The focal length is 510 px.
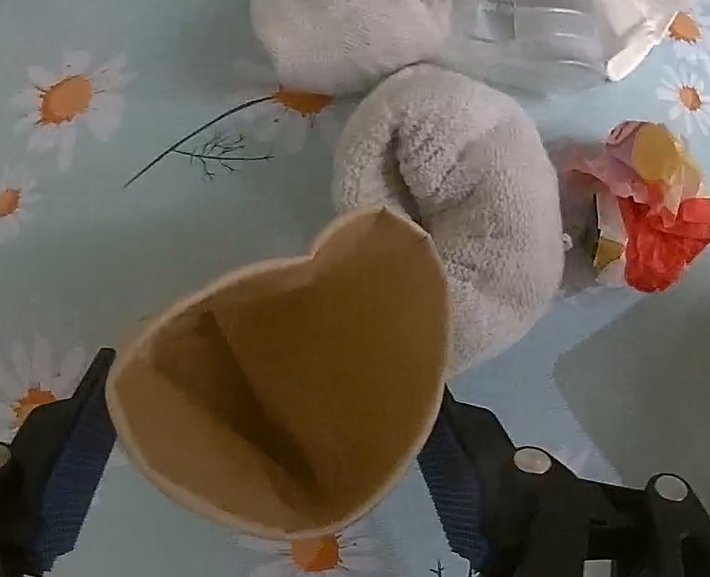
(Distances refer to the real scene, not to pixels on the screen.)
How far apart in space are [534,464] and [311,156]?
0.433ft

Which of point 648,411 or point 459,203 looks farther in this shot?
point 648,411

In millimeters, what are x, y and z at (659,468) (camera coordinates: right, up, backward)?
(111, -66, -152)

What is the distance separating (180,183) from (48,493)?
5.14 inches

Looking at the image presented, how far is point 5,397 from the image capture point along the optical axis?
0.151 m

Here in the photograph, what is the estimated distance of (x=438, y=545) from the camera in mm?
146

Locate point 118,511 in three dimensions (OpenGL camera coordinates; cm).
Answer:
(-7.4, -7.6, -14.5)

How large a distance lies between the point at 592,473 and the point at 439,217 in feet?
0.336

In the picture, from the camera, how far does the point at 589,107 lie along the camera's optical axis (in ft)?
0.611

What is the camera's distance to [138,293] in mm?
163

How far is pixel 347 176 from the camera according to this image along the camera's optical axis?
13.7cm

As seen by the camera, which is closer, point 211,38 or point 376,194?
point 376,194

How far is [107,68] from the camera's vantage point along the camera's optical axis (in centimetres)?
18.7

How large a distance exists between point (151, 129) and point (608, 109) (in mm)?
188

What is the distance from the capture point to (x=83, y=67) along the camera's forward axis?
0.187 metres

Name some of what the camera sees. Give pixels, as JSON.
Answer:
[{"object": "crushed paper cup", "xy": [290, 382]}]

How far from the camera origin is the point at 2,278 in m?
0.162

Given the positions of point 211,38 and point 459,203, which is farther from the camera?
point 211,38
